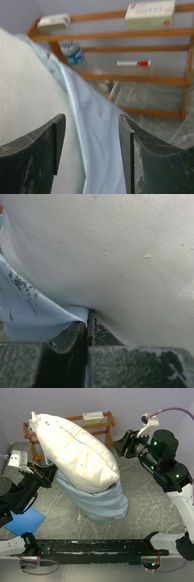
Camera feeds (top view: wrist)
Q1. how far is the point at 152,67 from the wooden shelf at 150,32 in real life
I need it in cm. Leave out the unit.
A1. 13.7

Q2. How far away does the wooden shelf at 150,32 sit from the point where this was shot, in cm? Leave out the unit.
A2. 42.4

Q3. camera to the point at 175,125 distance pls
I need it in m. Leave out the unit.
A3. 0.571

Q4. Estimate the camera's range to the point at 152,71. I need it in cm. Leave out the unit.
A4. 53.1

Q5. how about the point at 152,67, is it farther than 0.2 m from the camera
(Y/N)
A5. Y

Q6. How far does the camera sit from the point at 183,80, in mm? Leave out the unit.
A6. 472

